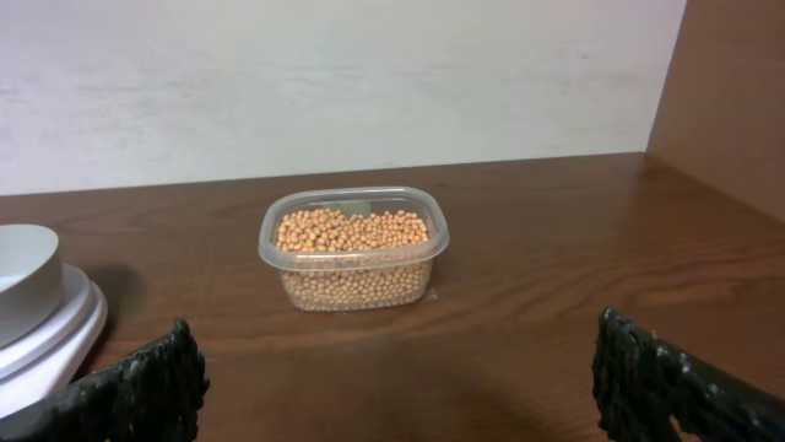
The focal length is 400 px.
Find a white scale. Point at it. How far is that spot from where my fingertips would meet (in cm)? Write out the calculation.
Where the fingertips would meet: pixel (387, 365), depth ≈ 9.5 cm
White scale: pixel (42, 357), depth ≈ 27.8 cm
Forward = object depth − fingertip depth = 27.8 − 9.5 = 18.3 cm
Right of the fingertips ≈ -24.4 cm
Down from the fingertips ≈ 6.3 cm
Distance = √(forward² + right² + down²) = √(18.3² + (-24.4)² + 6.3²) = 31.1 cm
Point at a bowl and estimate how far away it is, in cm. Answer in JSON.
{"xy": [31, 269], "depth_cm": 27.2}
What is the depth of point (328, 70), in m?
0.55
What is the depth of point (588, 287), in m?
0.39
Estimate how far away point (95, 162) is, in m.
0.56
